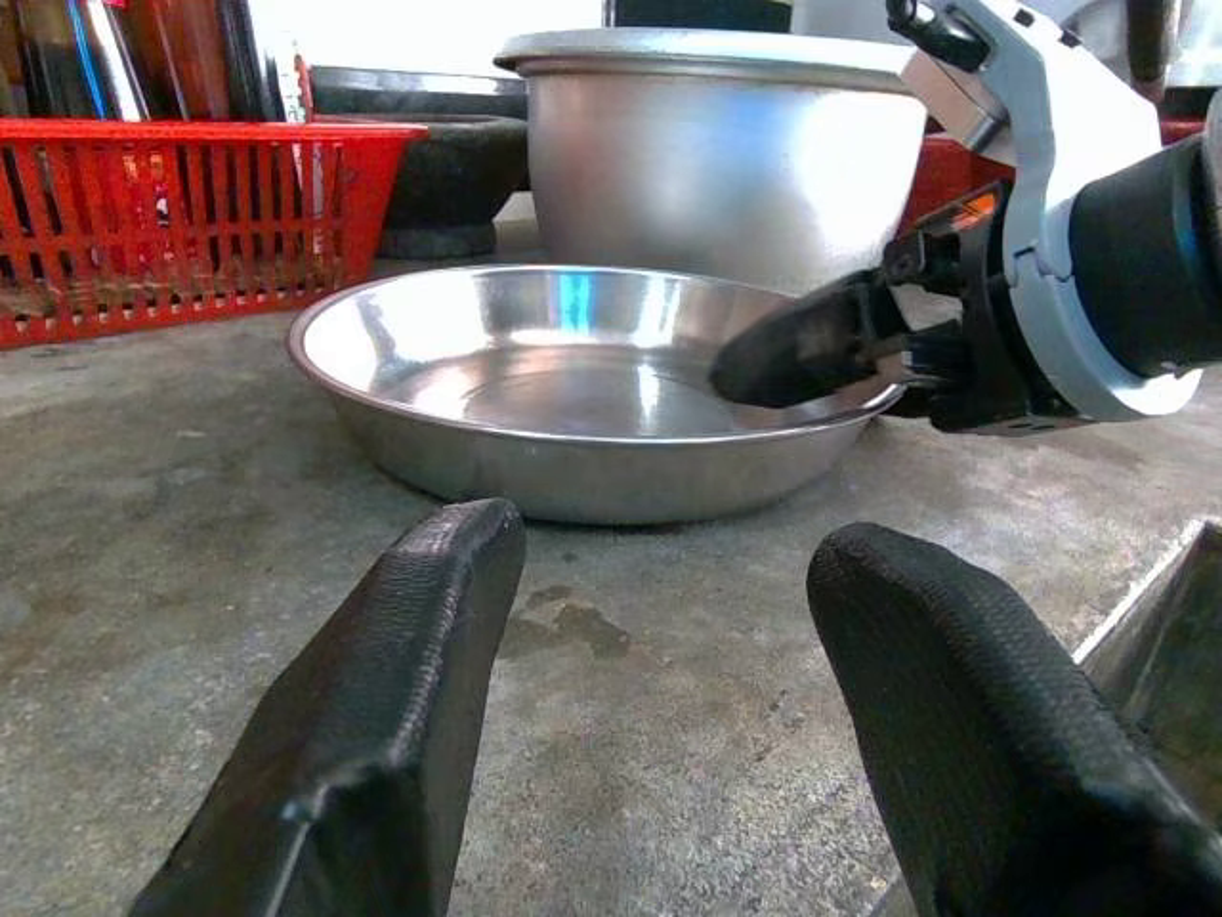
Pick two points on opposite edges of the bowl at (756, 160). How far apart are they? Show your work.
Actual span ≈ 18.9 cm
Opposite edges: (530, 141), (911, 174)
Span in pixels = √((911 - 530)² + (174 - 141)²) = 382 px
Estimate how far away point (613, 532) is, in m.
0.200
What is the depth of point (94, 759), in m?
0.126
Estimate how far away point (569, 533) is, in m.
0.199
